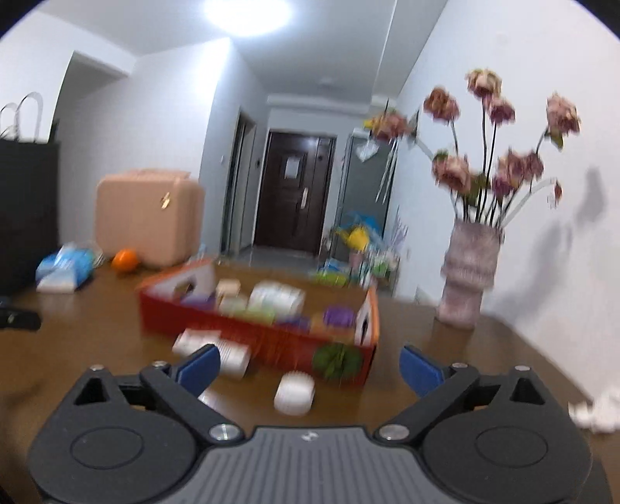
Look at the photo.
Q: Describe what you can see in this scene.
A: A brown tabletop holds an open red box filled with assorted items, a pinkish case, a small orange object and a tall vase of drooping flowers. Behind the table are white walls and a hallway leading to a dark door. Parts of a gripper with blue pads show at the bottom of the view.
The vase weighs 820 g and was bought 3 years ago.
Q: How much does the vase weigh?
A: The vase weighs 820 g.
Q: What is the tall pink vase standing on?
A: The brown tabletop.
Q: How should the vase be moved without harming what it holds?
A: Grip it firmly by its body, keep it upright and move it slowly so the stems don't get knocked.
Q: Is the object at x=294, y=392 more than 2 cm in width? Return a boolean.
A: true
